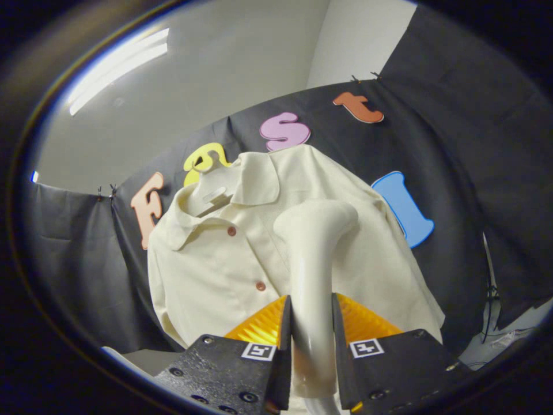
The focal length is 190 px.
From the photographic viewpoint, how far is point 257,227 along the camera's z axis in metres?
0.269

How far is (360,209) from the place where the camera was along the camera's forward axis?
0.842ft

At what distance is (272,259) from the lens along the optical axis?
24.6cm

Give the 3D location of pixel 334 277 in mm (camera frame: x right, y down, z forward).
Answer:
(72, 104, 219)

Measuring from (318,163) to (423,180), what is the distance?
21.52 inches

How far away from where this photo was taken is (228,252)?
25.8cm

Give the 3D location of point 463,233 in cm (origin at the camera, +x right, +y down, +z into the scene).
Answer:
(68.0, 10.3, 43.3)

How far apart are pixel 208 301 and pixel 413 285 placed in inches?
11.50

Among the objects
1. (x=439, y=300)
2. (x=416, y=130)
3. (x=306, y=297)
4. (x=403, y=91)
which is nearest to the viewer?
(x=306, y=297)

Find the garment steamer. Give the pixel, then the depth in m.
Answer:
[312,271], 0.131 m

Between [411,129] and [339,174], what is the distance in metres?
0.707

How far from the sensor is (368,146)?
26.97 inches

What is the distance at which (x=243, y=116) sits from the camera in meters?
0.862

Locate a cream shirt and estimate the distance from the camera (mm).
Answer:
[217, 265], 253 mm

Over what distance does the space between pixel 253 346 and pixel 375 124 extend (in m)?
0.973

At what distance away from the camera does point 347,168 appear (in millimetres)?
662

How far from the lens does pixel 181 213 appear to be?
290 millimetres

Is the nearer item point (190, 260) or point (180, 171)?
point (190, 260)

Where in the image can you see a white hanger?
(210, 193)

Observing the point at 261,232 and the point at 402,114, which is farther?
the point at 402,114
